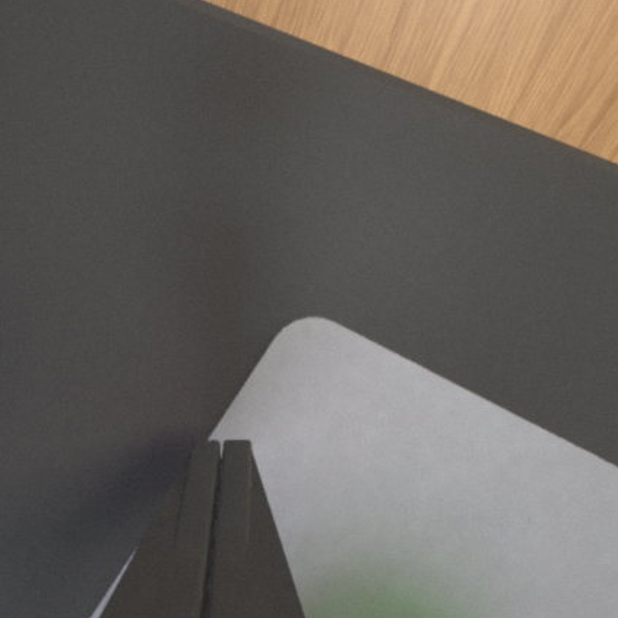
Calculate the tool-frame translation, excluding approach, that aligns the gripper with point column 529, row 342. (in cm)
Answer: Move 7.2 cm right and 2.9 cm up to align with point column 529, row 342.
Ignoring left-right and up-down, how far ahead of the fingers along the approach axis is point column 485, row 140? (in cm)
Answer: Approximately 1.0 cm.
Does reaching point column 485, row 140 mean moving the hand left or right?
Answer: That's right.
How far forward until the jaws are level with point column 233, row 81? (in cm)
Answer: 0.8 cm along the approach axis.
How far should the hand move laterally to line up with point column 233, row 81? (in cm)
Answer: About 0.3 cm right, I think.
